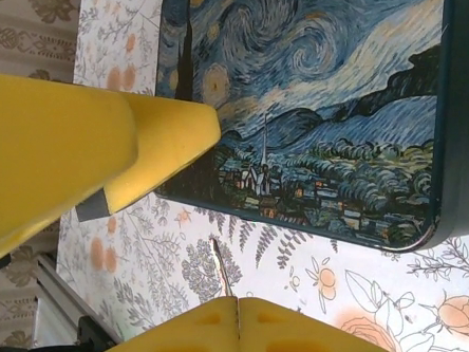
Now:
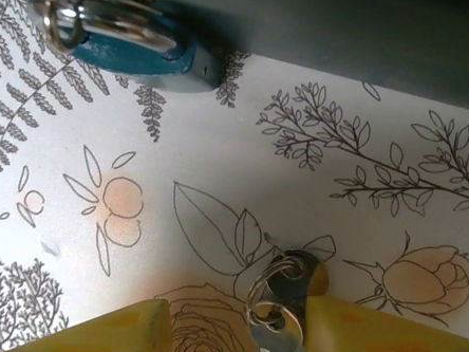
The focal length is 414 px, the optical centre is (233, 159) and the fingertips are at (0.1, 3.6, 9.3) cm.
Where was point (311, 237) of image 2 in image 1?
[402, 292]
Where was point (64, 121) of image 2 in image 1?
[304, 246]
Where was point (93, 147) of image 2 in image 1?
[314, 256]
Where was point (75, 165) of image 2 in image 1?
[309, 264]
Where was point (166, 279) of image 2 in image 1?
[347, 315]
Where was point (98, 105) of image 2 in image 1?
[315, 239]
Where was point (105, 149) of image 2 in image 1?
[318, 257]
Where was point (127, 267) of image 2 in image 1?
[331, 310]
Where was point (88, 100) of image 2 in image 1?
[311, 238]
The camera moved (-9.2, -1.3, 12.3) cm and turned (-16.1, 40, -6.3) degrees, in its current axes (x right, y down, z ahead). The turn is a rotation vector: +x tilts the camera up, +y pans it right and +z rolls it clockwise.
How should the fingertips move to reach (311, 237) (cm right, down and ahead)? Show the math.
Same point in image 1: (402, 292)
Lens distortion: small
With the camera's turn undone = (402, 292) rotated by (16.1, -40, 6.3) degrees = (90, 166)
Shift in x = 90 - 311 = -221 px
Pixels from centre = 90 - 233 = -143 px
Depth = (focal length × move right - pixels from centre × move ahead) / shift = (414 × (-9.2) - (-143) × 12.3) / (-221) = (-3808.8 - (-1758.9)) / (-221) = -2049.9 / (-221) = 9.3 cm
Right of the camera = (x - centre x) × depth / focal length = (311 - 233) × 9.3 / 414 = 1.8 cm
Down from the camera = (y - centre y) × depth / focal length = (237 - 159) × 9.3 / 414 = 1.8 cm
Offset = (right, down, depth) - fingertips = (1.8, 1.8, 9.3) - (0.1, 3.6, 9.3) = (1.7, -1.8, 0.0) cm
Between the fingers? maybe
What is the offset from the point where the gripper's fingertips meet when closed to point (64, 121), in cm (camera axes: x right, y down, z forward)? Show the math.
Same point in image 1: (304, 246)
Lens distortion: small
With the camera's turn undone = (304, 246) rotated by (16.1, -40, 6.3) degrees = (-13, 117)
Shift in x = -13 - 64 = -77 px
Pixels from centre = -13 - 233 = -246 px
Depth = (focal length × move right - pixels from centre × move ahead) / shift = (414 × (-9.2) - (-246) × 12.3) / (-77) = (-3808.8 - (-3025.8)) / (-77) = -783 / (-77) = 10.2 cm
Right of the camera = (x - centre x) × depth / focal length = (64 - 233) × 10.2 / 414 = -4.2 cm
Down from the camera = (y - centre y) × depth / focal length = (121 - 159) × 10.2 / 414 = -0.9 cm
Offset = (right, down, depth) - fingertips = (-4.2, -0.9, 10.2) - (0.1, 3.6, 9.3) = (-4.3, -4.5, 0.9) cm
Between the fingers? no
